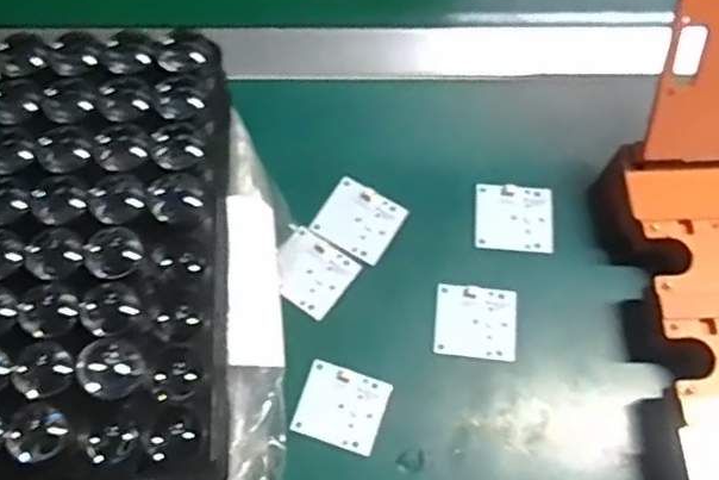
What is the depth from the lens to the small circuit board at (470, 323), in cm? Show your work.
Edges: (434, 323), (517, 323)
Actual size parallel to the image plane ≈ 5.0 cm
Size in pixels = 517 − 434 = 83 px
Focal length ≈ 710 px
Distance = focal length × actual size ÷ size in pixels = 710 × 5.0 ÷ 83 = 42.8 cm
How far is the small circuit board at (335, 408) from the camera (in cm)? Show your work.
Edges: (300, 393), (381, 422)
Actual size parallel to the image plane ≈ 5.0 cm
Size in pixels = √((381 − 300)² + (422 − 393)²) = 86 px
Distance = focal length × actual size ÷ size in pixels = 710 × 5.0 ÷ 86 = 41.3 cm
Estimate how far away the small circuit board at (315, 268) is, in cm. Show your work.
Edges: (278, 250), (344, 294)
Actual size parallel to the image plane ≈ 4.9 cm
Size in pixels = √((344 − 278)² + (294 − 250)²) = 79 px
Distance = focal length × actual size ÷ size in pixels = 710 × 4.9 ÷ 79 = 44.0 cm
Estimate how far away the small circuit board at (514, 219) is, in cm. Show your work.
Edges: (474, 219), (553, 219)
Actual size parallel to the image plane ≈ 5.1 cm
Size in pixels = 553 − 474 = 79 px
Distance = focal length × actual size ÷ size in pixels = 710 × 5.1 ÷ 79 = 45.8 cm
